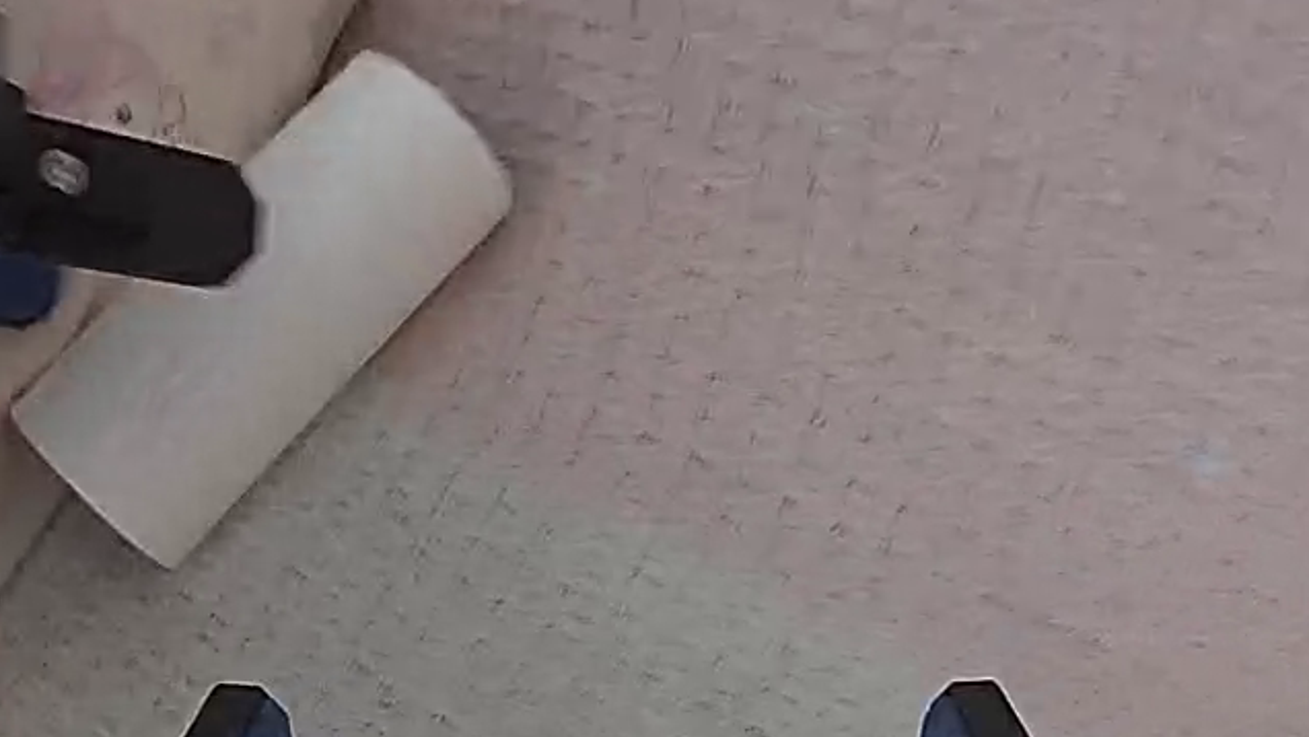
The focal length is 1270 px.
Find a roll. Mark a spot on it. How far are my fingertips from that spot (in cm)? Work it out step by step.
Where the fingertips would meet: pixel (602, 720), depth ≈ 12.9 cm
Roll: pixel (268, 311), depth ≈ 22.7 cm
Forward = object depth - fingertip depth = 22.7 - 12.9 = 9.8 cm
Right of the fingertips ≈ -6.0 cm
Down from the fingertips ≈ -4.7 cm
Total distance = √(forward² + right² + down²) = √(9.8² + (-6.0)² + (-4.7)²) = 12.4 cm
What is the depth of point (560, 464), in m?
0.236
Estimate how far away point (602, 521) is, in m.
0.230
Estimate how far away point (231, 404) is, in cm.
22.6
